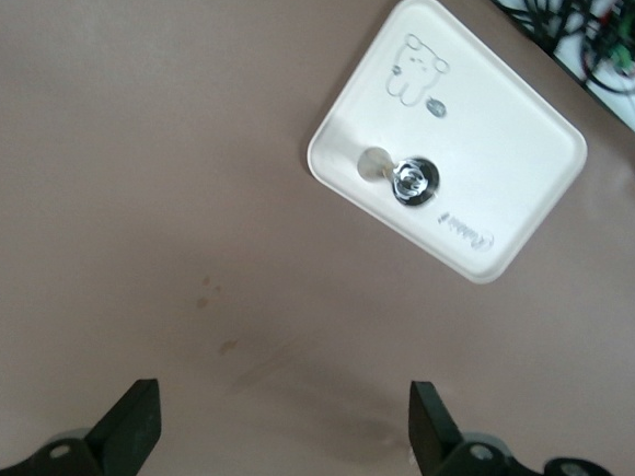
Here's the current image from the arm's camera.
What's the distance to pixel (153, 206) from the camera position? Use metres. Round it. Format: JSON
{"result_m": 0.46}
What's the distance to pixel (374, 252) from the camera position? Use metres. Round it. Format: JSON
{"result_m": 0.53}
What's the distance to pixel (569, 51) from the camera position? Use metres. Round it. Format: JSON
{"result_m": 0.50}
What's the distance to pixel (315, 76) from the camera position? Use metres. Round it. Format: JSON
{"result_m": 0.45}
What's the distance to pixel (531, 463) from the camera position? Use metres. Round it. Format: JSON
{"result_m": 0.71}
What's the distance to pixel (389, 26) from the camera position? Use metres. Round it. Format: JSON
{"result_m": 0.45}
